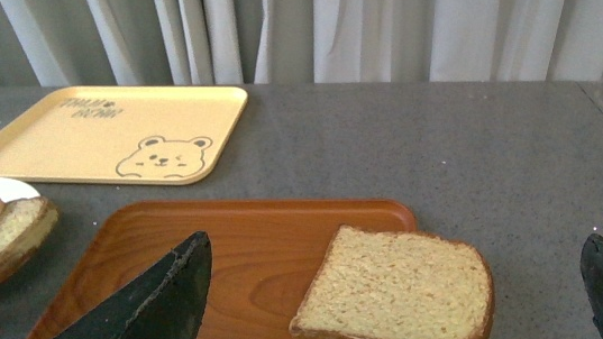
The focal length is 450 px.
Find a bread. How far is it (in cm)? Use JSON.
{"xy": [405, 298], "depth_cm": 34.6}
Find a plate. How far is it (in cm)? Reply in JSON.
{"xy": [271, 244], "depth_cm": 42.9}
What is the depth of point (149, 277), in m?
0.080
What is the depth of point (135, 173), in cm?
52.6
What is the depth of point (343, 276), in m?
0.371
